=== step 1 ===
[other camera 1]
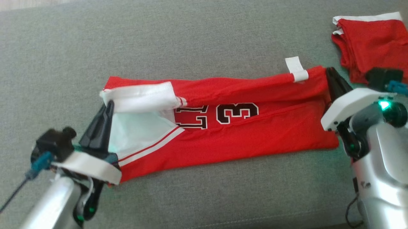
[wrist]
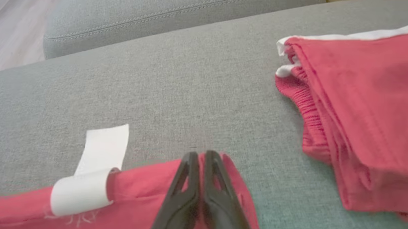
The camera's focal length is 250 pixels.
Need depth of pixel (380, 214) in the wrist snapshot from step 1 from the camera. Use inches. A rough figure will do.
about 5 inches
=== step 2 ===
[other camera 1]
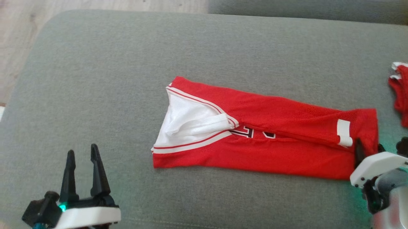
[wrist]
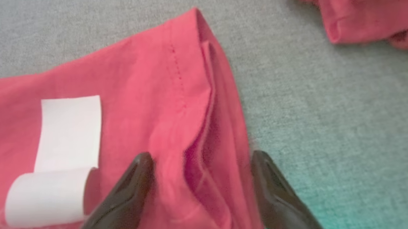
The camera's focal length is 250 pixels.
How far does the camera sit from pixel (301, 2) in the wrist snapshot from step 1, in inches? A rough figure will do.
about 17 inches
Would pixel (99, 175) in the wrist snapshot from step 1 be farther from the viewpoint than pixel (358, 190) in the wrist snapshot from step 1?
no
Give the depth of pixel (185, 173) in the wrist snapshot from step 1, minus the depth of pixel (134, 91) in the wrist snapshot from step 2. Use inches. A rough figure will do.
-1 inch
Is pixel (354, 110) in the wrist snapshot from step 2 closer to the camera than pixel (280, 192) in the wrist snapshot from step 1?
yes
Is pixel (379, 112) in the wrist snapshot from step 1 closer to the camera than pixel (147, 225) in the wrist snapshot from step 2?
no
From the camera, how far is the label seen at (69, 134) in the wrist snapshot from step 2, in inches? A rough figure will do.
about 4 inches
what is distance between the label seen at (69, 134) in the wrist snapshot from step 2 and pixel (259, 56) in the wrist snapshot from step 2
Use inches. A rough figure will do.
about 4 inches
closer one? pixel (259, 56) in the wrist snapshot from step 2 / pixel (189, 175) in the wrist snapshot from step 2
pixel (189, 175) in the wrist snapshot from step 2
